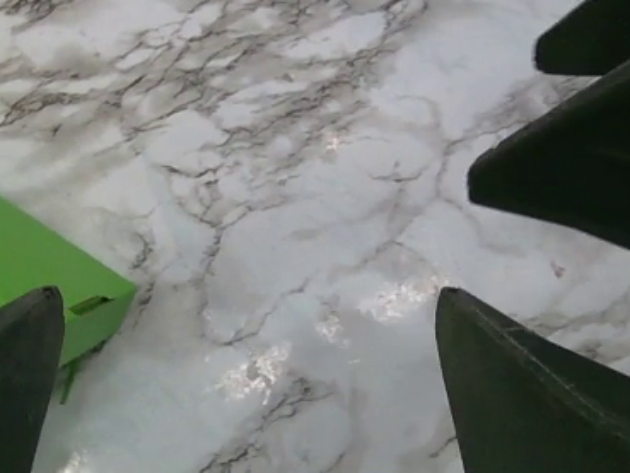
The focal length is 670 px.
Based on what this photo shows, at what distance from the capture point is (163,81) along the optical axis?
0.364 m

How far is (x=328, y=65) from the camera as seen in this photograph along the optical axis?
395 millimetres

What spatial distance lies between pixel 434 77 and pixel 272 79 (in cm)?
10.1

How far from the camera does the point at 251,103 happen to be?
1.217ft

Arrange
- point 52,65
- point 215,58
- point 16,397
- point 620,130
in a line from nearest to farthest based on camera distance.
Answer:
1. point 16,397
2. point 620,130
3. point 52,65
4. point 215,58

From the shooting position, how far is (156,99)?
0.358 meters

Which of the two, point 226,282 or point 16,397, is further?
point 226,282

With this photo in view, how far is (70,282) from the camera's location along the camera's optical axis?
25.9cm

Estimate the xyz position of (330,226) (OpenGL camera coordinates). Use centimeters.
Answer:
(0.7, 0.5, -34.8)

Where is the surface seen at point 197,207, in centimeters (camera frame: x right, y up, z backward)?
(-6.0, 1.5, -33.6)

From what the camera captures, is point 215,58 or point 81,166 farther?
point 215,58

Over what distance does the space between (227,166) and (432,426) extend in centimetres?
16.4

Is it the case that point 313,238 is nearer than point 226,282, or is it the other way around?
point 226,282

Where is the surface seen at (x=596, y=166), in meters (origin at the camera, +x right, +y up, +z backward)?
(0.066, 0.016, -0.160)

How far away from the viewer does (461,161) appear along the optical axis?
385 millimetres

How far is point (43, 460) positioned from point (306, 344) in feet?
0.409

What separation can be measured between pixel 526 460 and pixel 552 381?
15 millimetres

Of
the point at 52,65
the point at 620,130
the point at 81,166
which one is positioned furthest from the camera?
the point at 52,65

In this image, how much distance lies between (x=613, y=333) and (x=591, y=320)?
0.043 ft

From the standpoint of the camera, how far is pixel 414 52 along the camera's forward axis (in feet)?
1.359

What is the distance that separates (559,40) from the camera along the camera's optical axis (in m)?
0.229

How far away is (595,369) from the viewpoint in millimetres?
100

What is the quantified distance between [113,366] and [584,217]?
0.209m
